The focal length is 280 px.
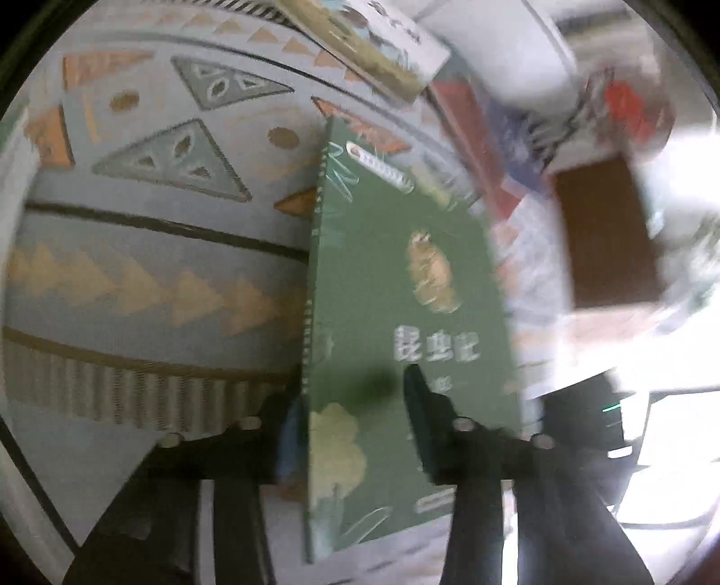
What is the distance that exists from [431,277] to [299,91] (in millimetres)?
141

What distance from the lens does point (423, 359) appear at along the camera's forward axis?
0.129 m

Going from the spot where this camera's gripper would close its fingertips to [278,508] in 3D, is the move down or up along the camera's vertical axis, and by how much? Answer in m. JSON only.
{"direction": "down", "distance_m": 0.072}

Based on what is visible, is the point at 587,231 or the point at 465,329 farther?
the point at 587,231

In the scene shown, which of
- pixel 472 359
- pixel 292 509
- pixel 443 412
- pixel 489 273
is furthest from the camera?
pixel 489 273

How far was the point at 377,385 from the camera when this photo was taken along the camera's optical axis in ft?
0.368

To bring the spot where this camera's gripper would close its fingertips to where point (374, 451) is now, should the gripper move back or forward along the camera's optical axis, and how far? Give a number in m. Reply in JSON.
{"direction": "back", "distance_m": 0.033}

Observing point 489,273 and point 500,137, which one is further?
point 500,137

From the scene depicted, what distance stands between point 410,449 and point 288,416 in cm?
6.0

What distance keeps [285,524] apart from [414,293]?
144 millimetres

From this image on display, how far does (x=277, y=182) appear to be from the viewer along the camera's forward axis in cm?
12.4

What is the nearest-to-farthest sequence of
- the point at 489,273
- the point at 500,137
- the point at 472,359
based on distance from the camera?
the point at 472,359 → the point at 489,273 → the point at 500,137

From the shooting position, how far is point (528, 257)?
287 millimetres

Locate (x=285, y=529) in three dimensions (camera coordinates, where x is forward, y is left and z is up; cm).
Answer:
(10.7, 3.9, -12.4)

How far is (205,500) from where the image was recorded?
88mm

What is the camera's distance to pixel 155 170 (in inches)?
3.50

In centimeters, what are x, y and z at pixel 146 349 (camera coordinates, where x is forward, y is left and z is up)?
(8.6, 8.5, -2.0)

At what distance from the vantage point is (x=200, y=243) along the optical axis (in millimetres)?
102

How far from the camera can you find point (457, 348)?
0.143 meters

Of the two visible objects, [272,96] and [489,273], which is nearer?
[272,96]

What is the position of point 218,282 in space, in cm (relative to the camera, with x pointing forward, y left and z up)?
(10.6, 5.9, 0.7)

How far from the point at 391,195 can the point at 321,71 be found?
0.108 metres

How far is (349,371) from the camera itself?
10.8 cm

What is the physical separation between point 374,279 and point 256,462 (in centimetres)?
9.3

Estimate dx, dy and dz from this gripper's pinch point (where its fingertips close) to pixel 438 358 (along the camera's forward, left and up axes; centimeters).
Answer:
(0.3, -4.1, 0.5)

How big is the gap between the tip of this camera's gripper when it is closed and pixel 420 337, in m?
0.035

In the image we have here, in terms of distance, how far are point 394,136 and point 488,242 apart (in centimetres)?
11.5
